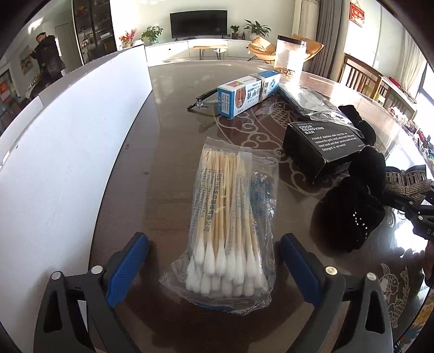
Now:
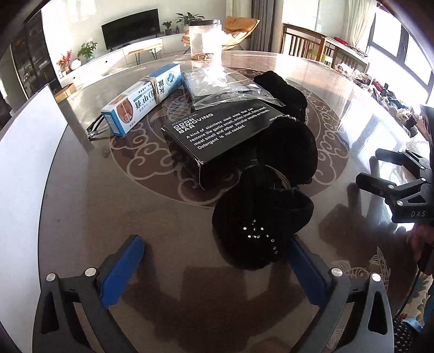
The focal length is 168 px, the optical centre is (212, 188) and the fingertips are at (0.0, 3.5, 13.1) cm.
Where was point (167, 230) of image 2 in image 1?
[285, 211]
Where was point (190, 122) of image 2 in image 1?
[310, 128]
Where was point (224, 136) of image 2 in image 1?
[336, 148]
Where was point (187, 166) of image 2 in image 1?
[300, 161]
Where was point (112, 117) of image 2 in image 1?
[230, 97]
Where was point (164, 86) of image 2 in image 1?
[267, 88]
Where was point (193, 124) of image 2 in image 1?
[312, 130]
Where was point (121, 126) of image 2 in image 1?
[233, 108]
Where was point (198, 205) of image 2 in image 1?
[308, 195]
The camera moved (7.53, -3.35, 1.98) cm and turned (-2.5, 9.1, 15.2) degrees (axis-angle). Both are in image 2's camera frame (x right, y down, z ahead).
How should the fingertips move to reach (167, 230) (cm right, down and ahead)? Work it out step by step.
Same point in image 1: (285, 211)
Lens distortion: too large to triangulate
Depth ~ 12.0 cm
Right of the camera ~ -3.4 cm
Down from the camera ~ 3.1 cm
Offset = (right, down, depth) - fingertips = (-3.4, 3.1, 12.0) - (0.0, 3.5, 13.1) = (-3.4, -0.4, -1.1) cm
Would the fingertips close on that exact spot? maybe
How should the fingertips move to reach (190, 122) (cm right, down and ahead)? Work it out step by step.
Same point in image 1: (310, 128)
Lens distortion: too large to triangulate
Depth ~ 13.2 cm
Right of the camera ~ -1.8 cm
Down from the camera ~ -5.6 cm
Offset = (right, down, depth) - fingertips = (-1.8, -5.6, 13.2) - (0.0, 3.5, 13.1) = (-1.8, -9.1, 0.1) cm
Would the fingertips close on that exact spot? no
